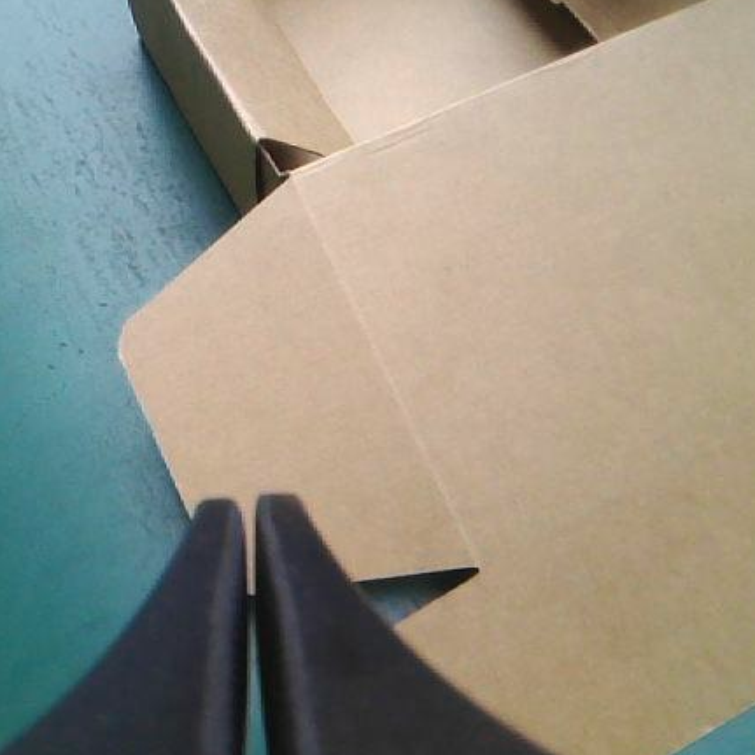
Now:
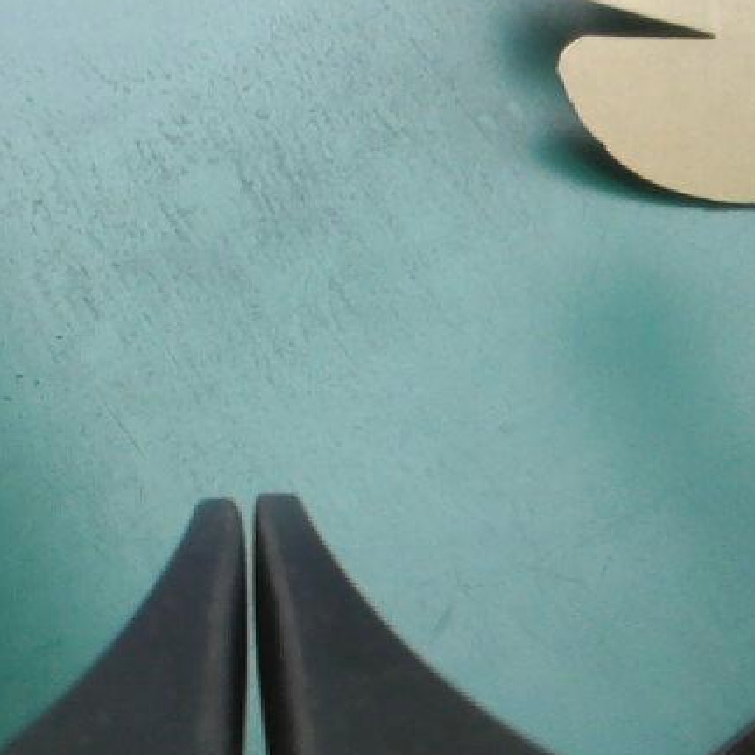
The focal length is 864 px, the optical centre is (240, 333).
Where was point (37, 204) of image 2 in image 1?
[81, 164]
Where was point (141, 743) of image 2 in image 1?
on the gripper
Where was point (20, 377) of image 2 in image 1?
[64, 345]
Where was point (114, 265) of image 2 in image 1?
[160, 230]
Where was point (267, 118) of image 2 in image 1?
hidden
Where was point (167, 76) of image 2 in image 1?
hidden
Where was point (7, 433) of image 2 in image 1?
[52, 403]
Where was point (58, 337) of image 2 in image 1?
[103, 304]
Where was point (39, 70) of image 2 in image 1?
[82, 23]
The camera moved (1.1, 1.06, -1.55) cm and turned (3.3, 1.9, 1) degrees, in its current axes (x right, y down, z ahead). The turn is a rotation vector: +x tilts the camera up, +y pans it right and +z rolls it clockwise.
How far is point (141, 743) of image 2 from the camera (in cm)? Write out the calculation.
Same point in image 1: it moves with the camera, so can't triangulate
Depth ≈ 6.5 cm
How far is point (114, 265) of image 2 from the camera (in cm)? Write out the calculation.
Same point in image 1: (160, 230)
Lens distortion: small
Without the rotation = (160, 230) rotated by (-3.3, -1.9, -1) degrees = (130, 282)
Disparity in y = 282 - 265 = 17 px
Pixels from centre = 282 - 333 = -51 px
Depth = (focal length × move down - pixels from centre × move ahead) / disparity = (864 × 1.06 - (-51) × (-1.55)) / 17 = (915.84 - 79.05) / 17 = 836.79 / 17 = 49.2 cm
